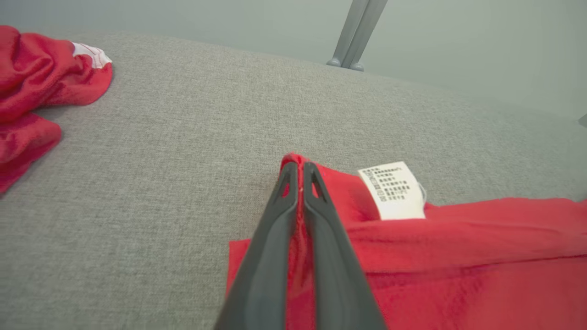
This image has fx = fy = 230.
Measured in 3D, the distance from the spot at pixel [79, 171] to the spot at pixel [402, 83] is 34.7 cm.
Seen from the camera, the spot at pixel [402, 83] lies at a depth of 30.4 cm.
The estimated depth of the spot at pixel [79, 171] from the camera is 13.0 cm.
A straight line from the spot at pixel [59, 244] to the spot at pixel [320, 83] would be 24.2 cm long.
